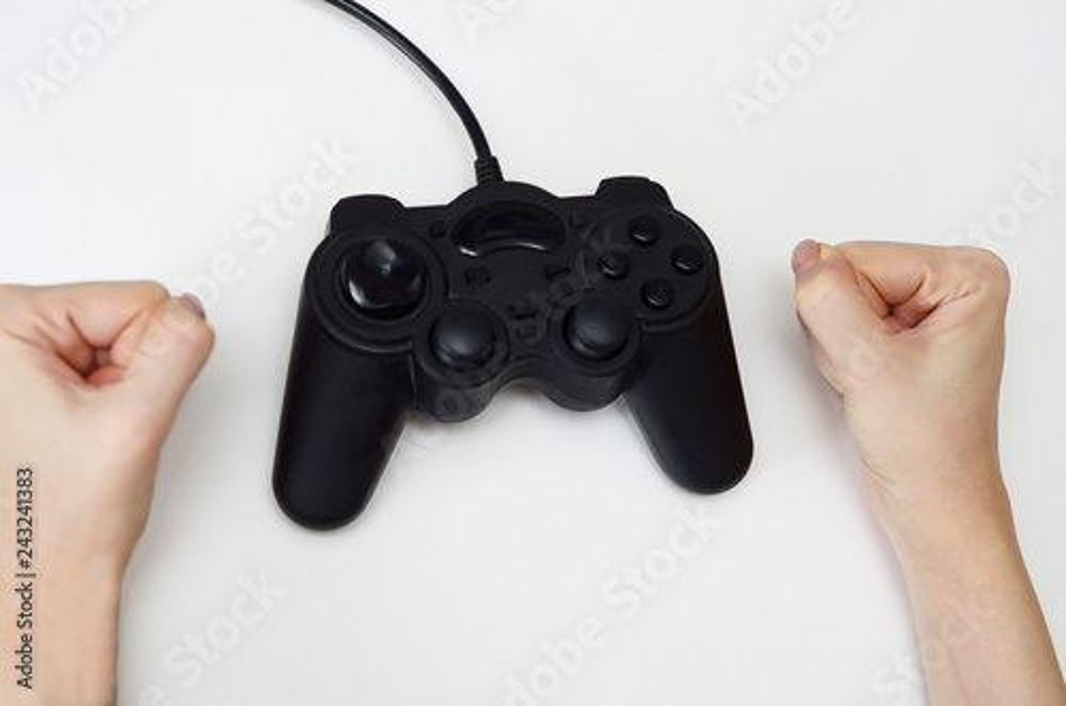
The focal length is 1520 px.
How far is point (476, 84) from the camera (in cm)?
60.9
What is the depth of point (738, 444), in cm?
52.3
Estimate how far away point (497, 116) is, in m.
0.60
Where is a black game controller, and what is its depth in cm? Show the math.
Position in the image: (504, 331)
Endpoints: (295, 357), (721, 306)
Span in pixels = sqrt((721 - 295)^2 + (357 - 306)^2) = 429 px
Actual span ≈ 14.5 cm
Distance = focal length * actual span / span in pixels = 1520 * 14.5 / 429 = 51.4 cm
